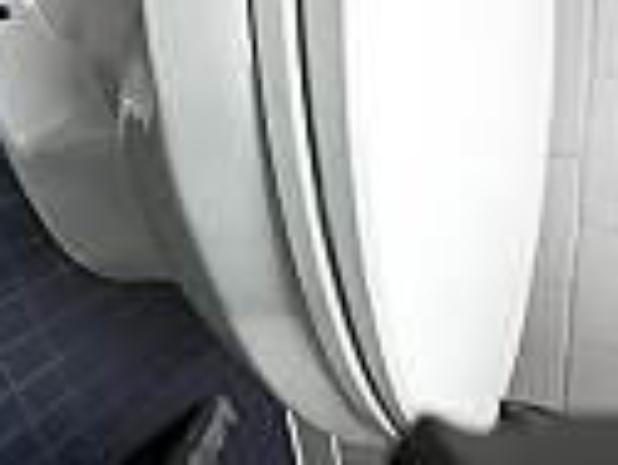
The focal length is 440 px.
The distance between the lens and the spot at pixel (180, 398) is 70.3 cm.
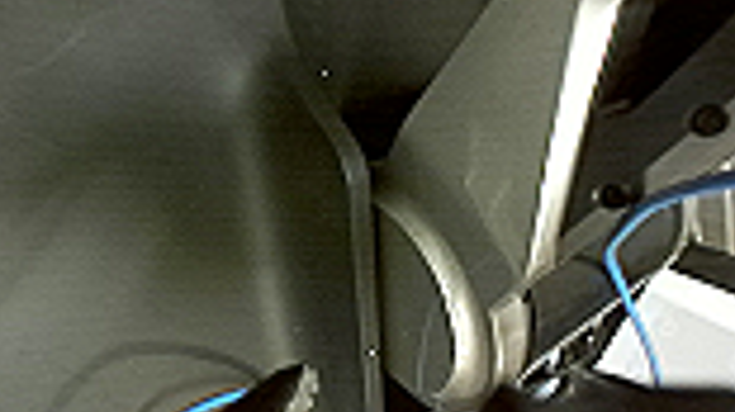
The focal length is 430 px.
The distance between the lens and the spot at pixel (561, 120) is 12.7 cm.
